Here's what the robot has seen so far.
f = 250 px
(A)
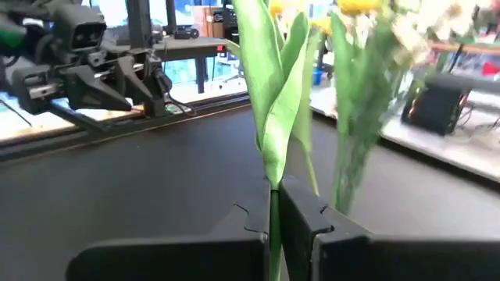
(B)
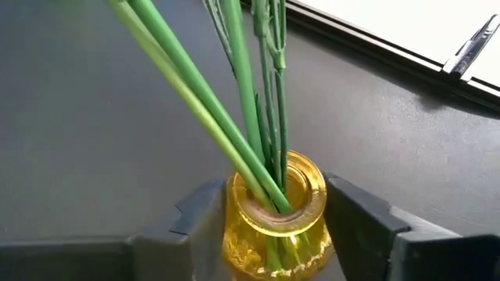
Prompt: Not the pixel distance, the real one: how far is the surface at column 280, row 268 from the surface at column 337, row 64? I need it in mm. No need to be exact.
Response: 235 mm

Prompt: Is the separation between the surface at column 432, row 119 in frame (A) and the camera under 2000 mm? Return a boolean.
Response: False

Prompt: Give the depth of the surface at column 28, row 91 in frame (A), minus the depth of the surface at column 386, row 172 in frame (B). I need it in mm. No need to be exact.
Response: 68 mm

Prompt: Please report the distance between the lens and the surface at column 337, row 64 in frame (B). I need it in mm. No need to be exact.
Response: 277 mm

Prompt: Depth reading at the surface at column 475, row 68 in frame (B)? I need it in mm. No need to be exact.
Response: 249 mm

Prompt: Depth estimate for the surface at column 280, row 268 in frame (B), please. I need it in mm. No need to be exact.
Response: 99 mm

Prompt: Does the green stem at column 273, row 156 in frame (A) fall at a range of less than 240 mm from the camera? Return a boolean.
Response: True

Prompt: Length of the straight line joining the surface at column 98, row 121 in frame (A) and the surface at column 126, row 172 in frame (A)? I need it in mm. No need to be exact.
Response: 180 mm

